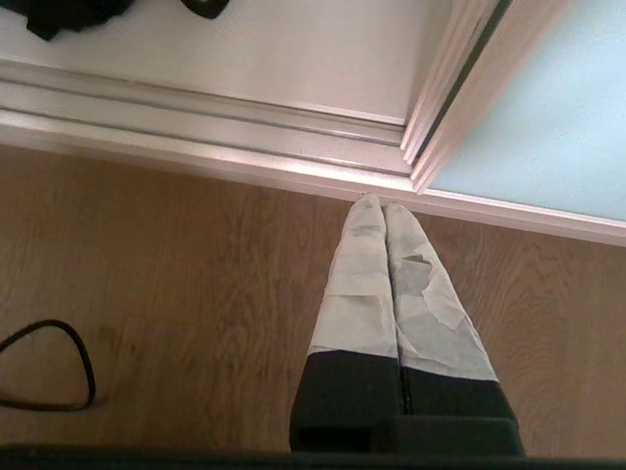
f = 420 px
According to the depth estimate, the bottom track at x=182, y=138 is 0.604 m from the camera.
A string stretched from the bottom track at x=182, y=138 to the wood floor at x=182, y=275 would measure 0.204 m.
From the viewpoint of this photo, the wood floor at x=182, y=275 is 0.646 m away.
